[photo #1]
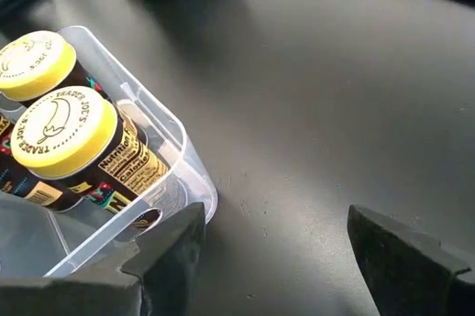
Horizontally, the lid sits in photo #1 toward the left.
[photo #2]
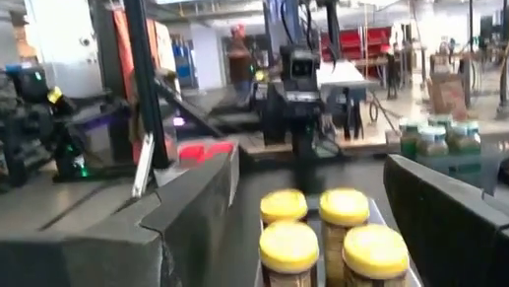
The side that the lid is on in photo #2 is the right.
